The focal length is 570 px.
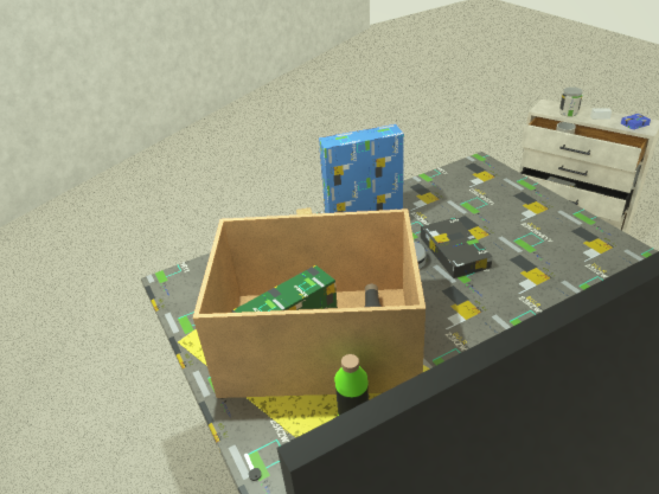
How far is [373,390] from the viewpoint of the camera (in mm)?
1105

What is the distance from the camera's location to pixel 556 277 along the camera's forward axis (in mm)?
1340

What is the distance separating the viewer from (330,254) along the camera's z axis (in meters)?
1.274

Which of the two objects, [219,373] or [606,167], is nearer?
[219,373]

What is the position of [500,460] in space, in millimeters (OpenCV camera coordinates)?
(152, 189, 513)

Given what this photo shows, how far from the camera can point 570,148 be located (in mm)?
2524

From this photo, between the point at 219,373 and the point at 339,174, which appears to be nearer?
the point at 219,373

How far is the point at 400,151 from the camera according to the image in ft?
4.603

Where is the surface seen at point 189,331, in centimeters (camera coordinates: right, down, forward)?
(-31.5, 18.8, 128.0)

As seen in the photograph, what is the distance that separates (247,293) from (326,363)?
0.360 m

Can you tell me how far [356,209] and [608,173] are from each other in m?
1.607

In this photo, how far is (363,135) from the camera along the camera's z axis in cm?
138.4

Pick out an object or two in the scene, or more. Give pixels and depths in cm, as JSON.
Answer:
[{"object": "box", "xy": [455, 248], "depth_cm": 139.1}, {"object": "bottle", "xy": [351, 384], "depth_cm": 98.6}]

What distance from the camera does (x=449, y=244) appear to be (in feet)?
4.605

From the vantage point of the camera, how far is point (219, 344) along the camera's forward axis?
1.030 m

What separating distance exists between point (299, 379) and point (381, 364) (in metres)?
0.159

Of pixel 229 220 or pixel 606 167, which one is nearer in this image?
pixel 229 220

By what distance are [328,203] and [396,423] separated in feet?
3.531
